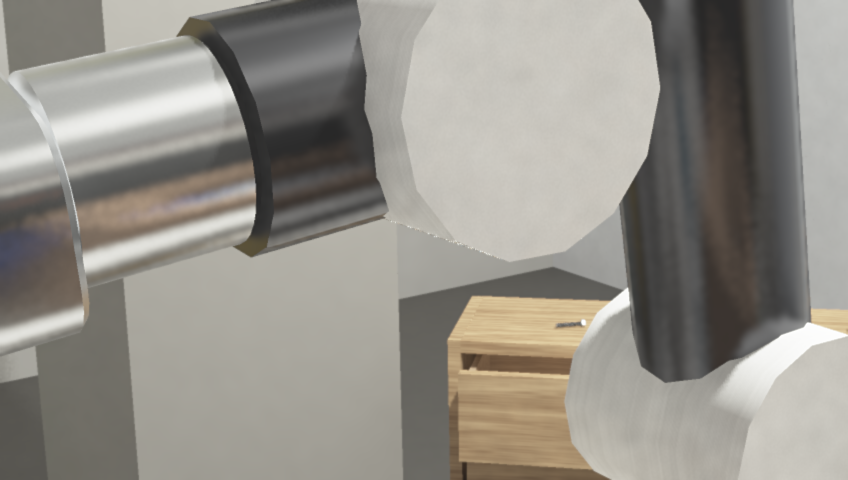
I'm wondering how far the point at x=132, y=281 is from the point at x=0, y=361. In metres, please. The distance is about 2.30 m.
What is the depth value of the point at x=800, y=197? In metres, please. Its depth is about 0.49 m.
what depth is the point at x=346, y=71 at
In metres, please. The camera is 0.35 m from the point at x=346, y=71.
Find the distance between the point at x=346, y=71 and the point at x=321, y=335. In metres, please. Just about 1.37 m.
